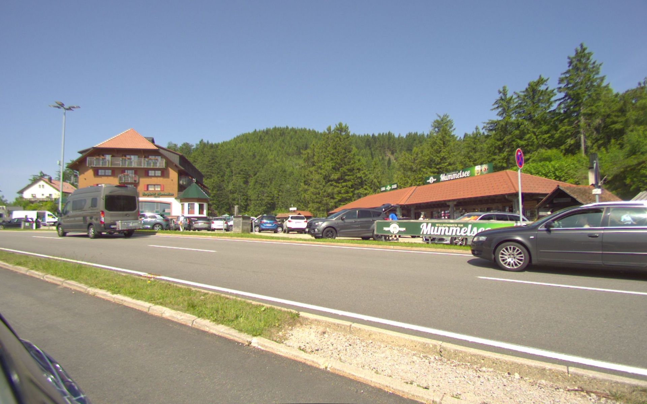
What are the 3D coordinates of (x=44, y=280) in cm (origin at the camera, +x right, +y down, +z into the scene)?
(-557, 157, 683)

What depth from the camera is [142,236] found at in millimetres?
19551

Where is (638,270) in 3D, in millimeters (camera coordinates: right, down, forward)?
(5801, 1222, 6106)

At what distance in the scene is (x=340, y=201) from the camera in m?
66.4

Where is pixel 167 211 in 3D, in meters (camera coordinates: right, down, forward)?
(-30.91, 2.21, 68.83)

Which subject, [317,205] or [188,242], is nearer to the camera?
[188,242]

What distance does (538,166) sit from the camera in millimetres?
38139

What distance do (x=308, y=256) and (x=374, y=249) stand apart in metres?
2.76

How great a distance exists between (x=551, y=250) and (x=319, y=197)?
5786cm

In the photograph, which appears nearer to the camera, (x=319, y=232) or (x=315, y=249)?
(x=315, y=249)

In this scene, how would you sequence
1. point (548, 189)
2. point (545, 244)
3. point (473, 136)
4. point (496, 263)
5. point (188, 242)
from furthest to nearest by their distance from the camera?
point (473, 136)
point (548, 189)
point (188, 242)
point (496, 263)
point (545, 244)

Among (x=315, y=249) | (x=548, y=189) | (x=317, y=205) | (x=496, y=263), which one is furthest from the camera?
(x=317, y=205)

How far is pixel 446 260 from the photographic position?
8.72 meters

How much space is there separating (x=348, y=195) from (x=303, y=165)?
47.5 feet

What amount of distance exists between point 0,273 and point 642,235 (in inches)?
518

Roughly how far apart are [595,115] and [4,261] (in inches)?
2685

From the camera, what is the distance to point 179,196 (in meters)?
68.9

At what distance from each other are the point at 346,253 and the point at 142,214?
40.5 feet

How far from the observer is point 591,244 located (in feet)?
21.0

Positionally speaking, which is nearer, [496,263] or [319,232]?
[496,263]

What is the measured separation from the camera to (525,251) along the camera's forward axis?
7.17 metres

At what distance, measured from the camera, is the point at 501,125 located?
198 ft

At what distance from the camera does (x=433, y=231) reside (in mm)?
11907
